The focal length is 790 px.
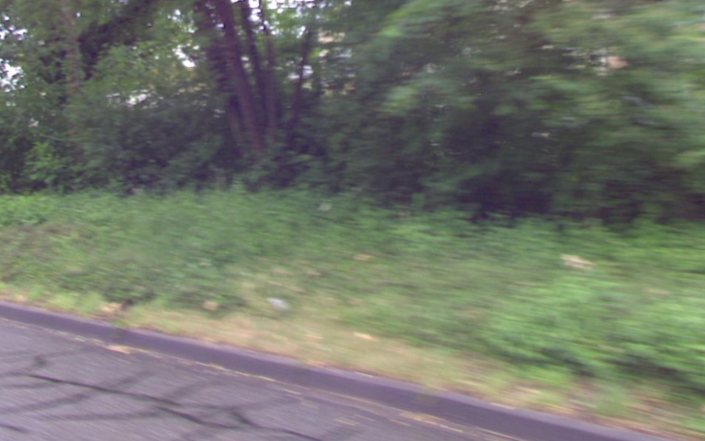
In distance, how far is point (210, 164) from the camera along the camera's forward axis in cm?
1258

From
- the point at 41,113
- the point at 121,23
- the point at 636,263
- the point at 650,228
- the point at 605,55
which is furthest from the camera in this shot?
the point at 121,23

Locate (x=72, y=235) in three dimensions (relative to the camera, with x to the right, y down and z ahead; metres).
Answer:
(-3.49, 0.20, 9.50)

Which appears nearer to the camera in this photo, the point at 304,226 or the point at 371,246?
the point at 371,246

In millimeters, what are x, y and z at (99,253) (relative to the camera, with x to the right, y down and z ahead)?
(-2902, 382, 8783)

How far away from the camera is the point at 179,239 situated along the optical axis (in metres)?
7.40

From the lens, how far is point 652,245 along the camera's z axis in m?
7.43

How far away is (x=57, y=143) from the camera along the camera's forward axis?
16.5 m

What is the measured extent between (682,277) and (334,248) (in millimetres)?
2996

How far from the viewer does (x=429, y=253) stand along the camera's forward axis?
730cm

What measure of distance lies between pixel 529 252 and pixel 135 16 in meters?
17.2

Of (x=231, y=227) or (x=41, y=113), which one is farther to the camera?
(x=41, y=113)

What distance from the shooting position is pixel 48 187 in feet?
50.5

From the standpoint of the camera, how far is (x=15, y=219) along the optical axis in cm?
1088

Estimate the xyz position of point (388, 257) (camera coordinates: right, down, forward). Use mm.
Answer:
(318, 335, 7667)

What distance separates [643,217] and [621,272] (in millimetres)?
2550

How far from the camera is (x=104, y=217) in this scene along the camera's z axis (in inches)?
407

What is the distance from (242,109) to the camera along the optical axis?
12.1 meters

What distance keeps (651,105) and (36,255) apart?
6630mm

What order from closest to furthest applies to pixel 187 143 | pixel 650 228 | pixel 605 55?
pixel 605 55
pixel 650 228
pixel 187 143

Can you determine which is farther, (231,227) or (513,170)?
(513,170)

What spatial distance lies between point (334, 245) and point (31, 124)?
1043 cm

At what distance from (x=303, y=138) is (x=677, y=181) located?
19.4 feet
